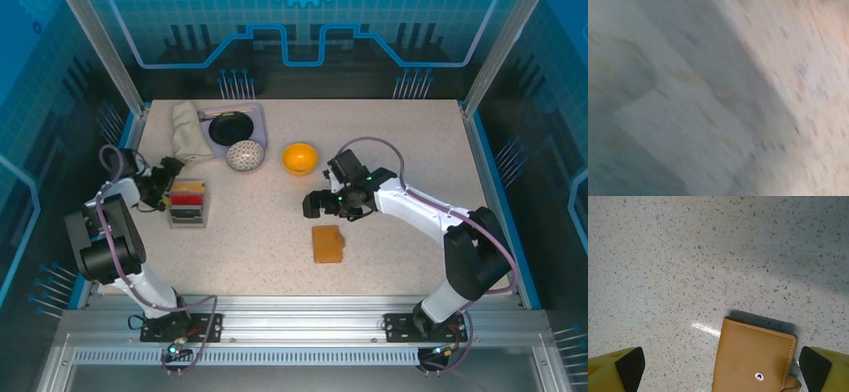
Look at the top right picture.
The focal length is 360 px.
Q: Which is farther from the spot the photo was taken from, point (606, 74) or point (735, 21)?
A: point (735, 21)
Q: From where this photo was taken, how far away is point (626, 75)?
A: approximately 12.3 centimetres
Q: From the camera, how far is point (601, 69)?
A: approximately 11.8 centimetres
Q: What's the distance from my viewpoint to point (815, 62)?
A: approximately 17.3 centimetres
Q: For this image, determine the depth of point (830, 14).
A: approximately 17.0 centimetres
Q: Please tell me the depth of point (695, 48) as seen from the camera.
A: approximately 13.4 centimetres
